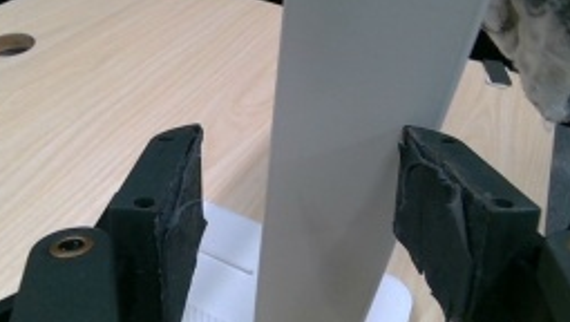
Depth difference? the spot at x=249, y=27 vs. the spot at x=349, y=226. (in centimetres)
42
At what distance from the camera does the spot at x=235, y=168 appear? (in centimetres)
38
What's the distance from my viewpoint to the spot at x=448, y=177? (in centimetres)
8
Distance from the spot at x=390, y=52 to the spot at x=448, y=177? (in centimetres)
3
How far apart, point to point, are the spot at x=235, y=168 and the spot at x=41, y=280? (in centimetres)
32
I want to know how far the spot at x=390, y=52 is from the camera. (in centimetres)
10
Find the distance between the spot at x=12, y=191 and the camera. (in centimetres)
34
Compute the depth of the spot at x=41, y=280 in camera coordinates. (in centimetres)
6
